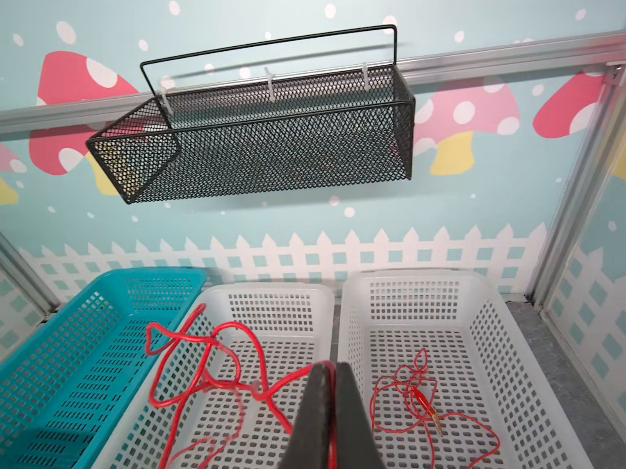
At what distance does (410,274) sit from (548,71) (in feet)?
1.178

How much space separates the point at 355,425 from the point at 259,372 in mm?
498

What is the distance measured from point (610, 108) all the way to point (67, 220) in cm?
101.6

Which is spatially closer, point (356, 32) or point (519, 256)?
point (356, 32)

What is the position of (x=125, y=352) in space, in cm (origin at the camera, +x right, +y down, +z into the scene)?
(-38.1, 22.5, 60.1)

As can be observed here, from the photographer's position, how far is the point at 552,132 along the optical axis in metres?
0.411

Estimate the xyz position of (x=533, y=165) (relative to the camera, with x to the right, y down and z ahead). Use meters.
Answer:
(0.377, -0.110, 0.442)

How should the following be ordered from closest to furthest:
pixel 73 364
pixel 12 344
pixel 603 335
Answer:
pixel 603 335 < pixel 73 364 < pixel 12 344

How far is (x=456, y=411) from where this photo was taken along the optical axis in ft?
1.342

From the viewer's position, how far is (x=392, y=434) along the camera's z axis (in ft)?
1.313

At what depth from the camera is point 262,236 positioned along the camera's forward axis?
59.7 cm

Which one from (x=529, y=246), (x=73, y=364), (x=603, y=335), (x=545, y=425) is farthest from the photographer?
(x=73, y=364)

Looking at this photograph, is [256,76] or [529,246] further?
[529,246]

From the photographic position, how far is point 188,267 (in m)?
0.674

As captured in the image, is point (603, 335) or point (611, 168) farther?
point (603, 335)

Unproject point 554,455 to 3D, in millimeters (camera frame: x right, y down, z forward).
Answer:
(270, 231, 295)

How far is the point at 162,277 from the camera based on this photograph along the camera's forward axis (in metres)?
0.626

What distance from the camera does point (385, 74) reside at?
0.369 m

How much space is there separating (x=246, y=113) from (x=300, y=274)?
0.342 metres

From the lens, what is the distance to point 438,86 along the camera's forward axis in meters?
0.402

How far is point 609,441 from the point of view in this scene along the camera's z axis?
13.88 inches

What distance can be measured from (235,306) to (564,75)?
2.141 ft

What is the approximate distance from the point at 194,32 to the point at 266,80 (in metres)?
0.134
